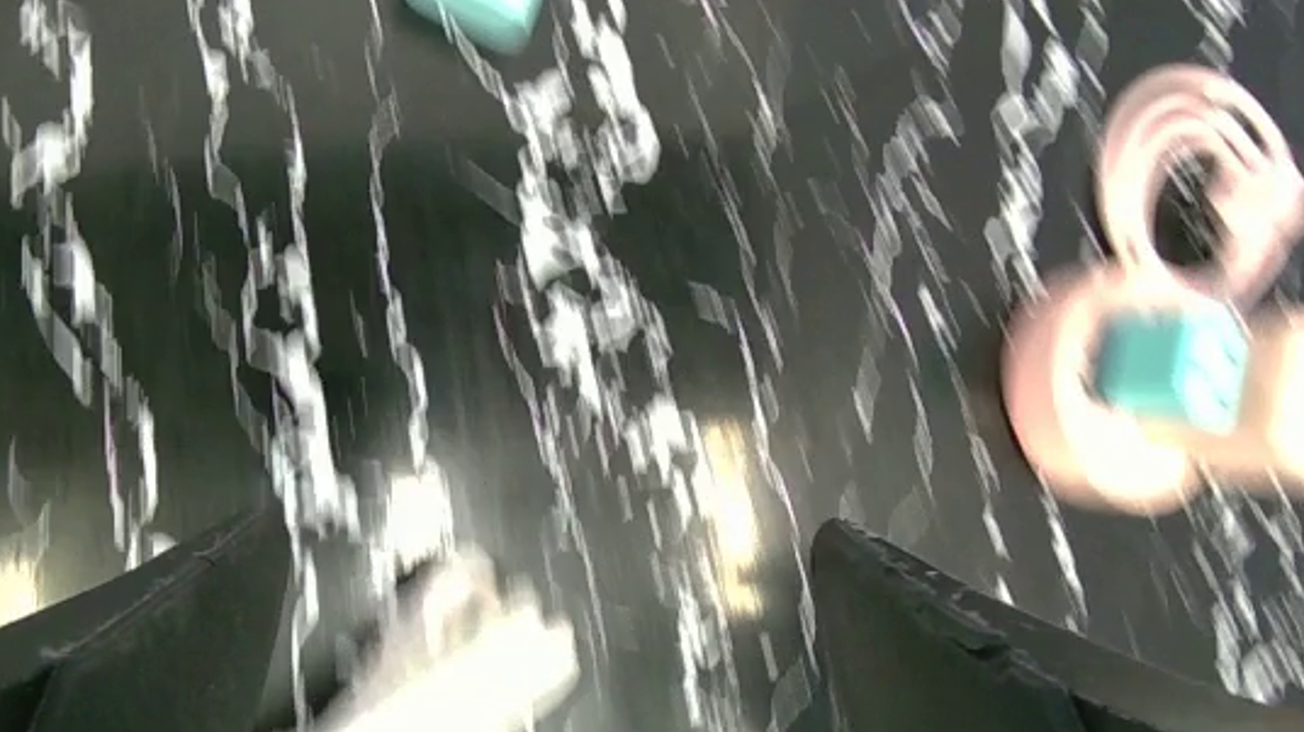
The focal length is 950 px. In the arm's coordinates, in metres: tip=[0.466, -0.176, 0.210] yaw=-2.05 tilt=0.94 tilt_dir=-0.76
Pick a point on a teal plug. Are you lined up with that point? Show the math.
Teal plug: pixel (1171, 366)
Spot straight below the gripper: (362, 492)
Gap right in the image ≈ 0.294 m
Gap up in the image ≈ 0.052 m
Image right, in the arm's axes = (cos(yaw), sin(yaw)) = (cos(-2.05), sin(-2.05)) = (-0.461, -0.887)
Image up, in the arm's axes = (-sin(yaw), cos(yaw)) = (0.887, -0.461)
Move = gap right × image right + gap up × image up = 0.294 × (-0.461, -0.887) + 0.052 × (0.887, -0.461) = (-0.089, -0.285) m
New position = tip + move = (0.466, -0.176) + (-0.089, -0.285) = (0.377, -0.461) m
Length of the move = √((-0.089)² + (-0.285)²) = 0.299 m
Lined up (within 0.02 m)? 0.299 ≥ 0.02, so no
